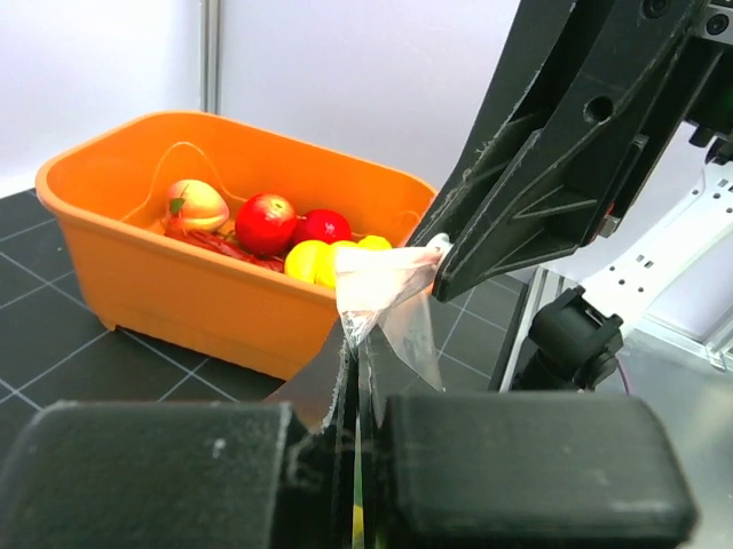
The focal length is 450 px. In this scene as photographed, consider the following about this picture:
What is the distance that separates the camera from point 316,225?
0.568 metres

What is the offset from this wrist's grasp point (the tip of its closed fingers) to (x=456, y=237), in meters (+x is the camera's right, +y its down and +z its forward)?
(0.037, -0.033, 0.020)

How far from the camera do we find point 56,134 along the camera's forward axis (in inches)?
26.48

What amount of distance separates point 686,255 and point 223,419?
51.6 centimetres

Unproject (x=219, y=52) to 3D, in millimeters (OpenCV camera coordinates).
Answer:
(-287, -435, 862)

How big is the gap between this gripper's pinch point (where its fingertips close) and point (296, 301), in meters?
0.236

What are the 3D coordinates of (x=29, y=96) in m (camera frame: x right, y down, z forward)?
(-0.469, -0.250, 0.616)

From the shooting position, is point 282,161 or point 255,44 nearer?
point 282,161

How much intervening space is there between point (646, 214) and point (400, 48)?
46.6 cm

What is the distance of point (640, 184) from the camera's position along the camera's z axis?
0.182m

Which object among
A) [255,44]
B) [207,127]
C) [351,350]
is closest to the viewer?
[351,350]

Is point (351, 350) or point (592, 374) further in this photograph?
point (592, 374)

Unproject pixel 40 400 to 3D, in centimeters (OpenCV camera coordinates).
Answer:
(-30.1, 11.4, 40.9)

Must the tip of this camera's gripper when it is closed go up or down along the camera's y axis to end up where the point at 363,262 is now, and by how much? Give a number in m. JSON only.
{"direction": "up", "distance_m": 0.022}

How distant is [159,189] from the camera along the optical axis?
0.589m

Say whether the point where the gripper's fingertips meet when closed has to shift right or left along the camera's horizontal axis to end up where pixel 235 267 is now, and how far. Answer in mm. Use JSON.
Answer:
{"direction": "left", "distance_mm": 103}

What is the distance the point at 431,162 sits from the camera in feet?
2.579

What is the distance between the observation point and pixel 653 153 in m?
0.173

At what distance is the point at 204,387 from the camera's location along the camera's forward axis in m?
0.460

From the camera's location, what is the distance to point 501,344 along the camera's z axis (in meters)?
0.614

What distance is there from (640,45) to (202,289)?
0.356m

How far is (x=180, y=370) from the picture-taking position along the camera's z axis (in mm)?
470

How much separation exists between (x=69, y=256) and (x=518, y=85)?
59.0cm

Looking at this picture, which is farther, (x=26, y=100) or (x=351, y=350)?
(x=26, y=100)

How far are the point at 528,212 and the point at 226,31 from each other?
2.841 feet

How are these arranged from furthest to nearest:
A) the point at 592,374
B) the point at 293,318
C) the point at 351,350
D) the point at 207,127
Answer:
the point at 207,127 > the point at 592,374 > the point at 293,318 > the point at 351,350

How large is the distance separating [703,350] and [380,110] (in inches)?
25.89
